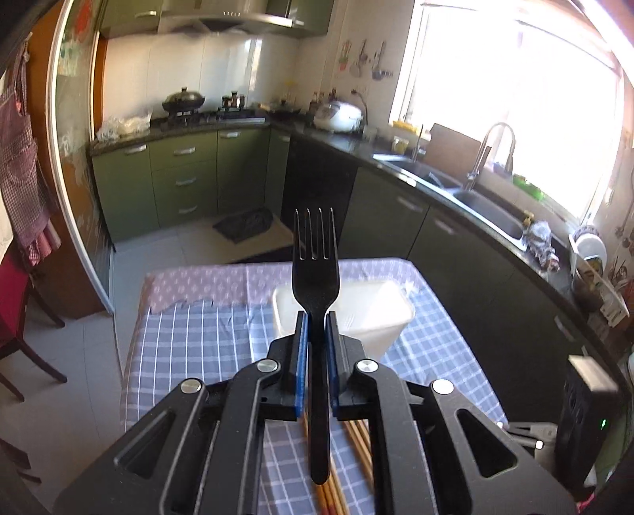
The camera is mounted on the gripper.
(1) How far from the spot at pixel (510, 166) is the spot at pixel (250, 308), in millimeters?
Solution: roughly 1106 millimeters
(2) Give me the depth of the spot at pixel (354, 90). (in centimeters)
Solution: roughly 150.8 centimeters
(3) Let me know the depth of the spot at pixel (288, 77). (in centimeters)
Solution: roughly 182.5 centimeters
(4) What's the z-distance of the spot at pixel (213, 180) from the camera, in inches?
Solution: roughly 62.2 inches
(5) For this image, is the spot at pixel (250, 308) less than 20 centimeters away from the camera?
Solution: no
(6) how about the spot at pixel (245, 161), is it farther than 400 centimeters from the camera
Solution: no
